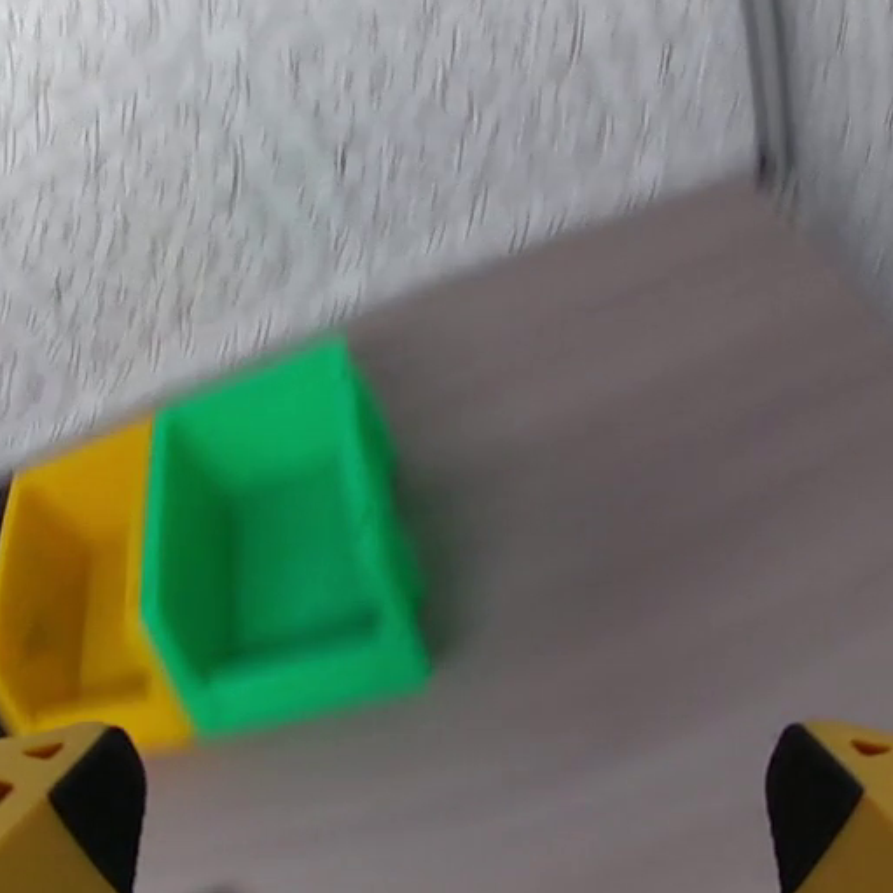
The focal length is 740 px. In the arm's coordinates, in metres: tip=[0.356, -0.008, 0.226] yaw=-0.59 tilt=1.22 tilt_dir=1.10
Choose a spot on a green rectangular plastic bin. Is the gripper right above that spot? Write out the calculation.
Green rectangular plastic bin: pixel (282, 586)
Where the gripper would land: (649, 876)
Offset right in the picture ≈ -0.179 m
Offset up in the picture ≈ 0.164 m
Picture right, in the arm's axes = (cos(yaw), sin(yaw)) = (cos(-0.59), sin(-0.59)) = (0.831, -0.556)
Picture up, in the arm's axes = (-sin(yaw), cos(yaw)) = (0.556, 0.831)
Move = offset right × picture right + offset up × picture up = -0.179 × (0.831, -0.556) + 0.164 × (0.556, 0.831) = (-0.058, 0.236) m
Goal = tip + move = (0.356, -0.008) + (-0.058, 0.236) = (0.298, 0.228) m
Distance to move = √((-0.058)² + 0.236²) = 0.243 m
Lined up (within 0.02 m)? 0.243 ≥ 0.02, so no
